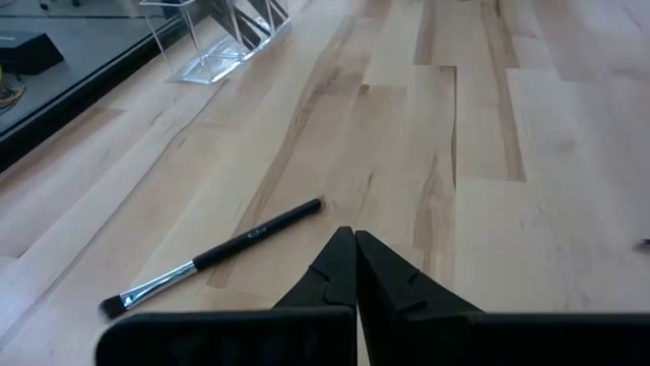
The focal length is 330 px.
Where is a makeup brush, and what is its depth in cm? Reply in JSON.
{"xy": [118, 304], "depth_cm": 17.4}
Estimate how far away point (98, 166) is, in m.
0.27
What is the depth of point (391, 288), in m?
0.07
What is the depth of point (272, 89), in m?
0.33
